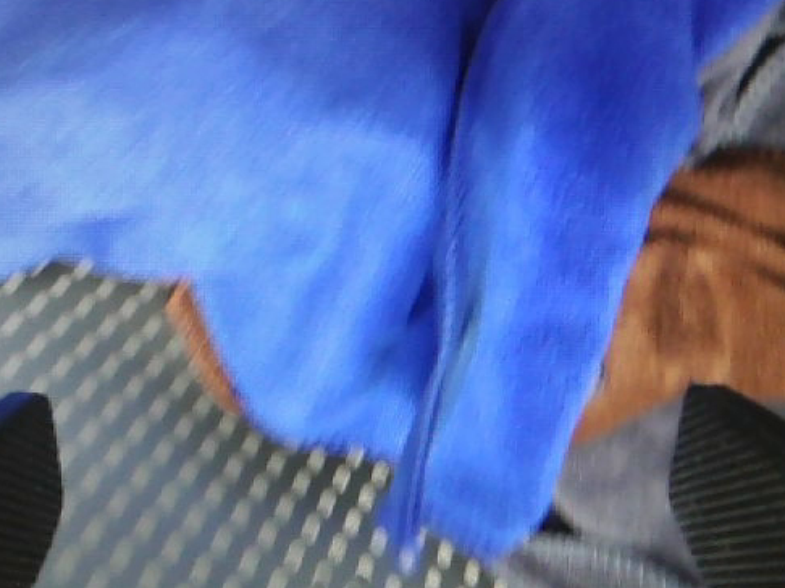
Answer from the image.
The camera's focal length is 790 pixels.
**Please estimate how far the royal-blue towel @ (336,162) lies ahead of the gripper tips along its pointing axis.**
0.072 metres

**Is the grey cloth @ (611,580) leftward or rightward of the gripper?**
right

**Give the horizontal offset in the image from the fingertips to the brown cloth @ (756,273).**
right by 0.095 metres

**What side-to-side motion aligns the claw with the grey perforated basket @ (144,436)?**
left by 0.067 metres

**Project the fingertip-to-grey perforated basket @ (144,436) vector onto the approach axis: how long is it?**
0.110 metres

